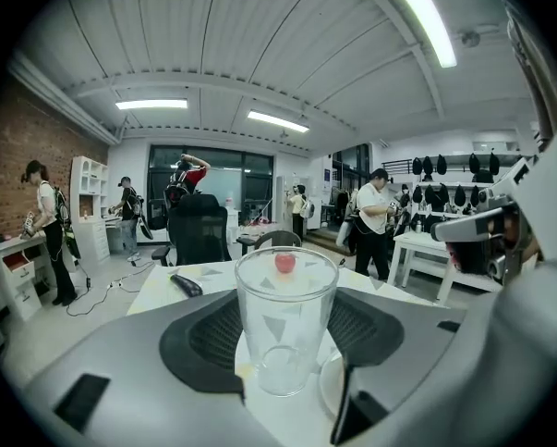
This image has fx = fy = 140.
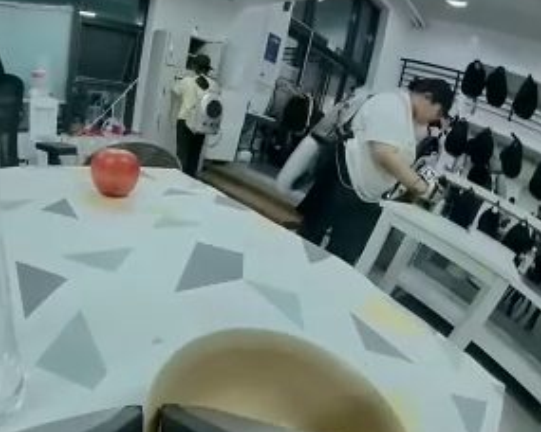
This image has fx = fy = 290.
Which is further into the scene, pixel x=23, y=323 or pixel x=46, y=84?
pixel x=46, y=84
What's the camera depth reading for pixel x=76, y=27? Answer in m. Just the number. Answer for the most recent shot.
2.82
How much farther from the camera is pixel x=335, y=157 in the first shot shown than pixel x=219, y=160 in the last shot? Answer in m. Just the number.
0.96
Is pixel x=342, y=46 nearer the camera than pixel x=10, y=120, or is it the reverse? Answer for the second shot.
pixel x=10, y=120
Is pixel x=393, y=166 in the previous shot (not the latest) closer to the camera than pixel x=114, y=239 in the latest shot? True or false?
False.
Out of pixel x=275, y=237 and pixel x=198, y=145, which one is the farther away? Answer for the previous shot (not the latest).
pixel x=198, y=145
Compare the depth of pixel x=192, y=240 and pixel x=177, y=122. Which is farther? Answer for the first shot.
pixel x=177, y=122
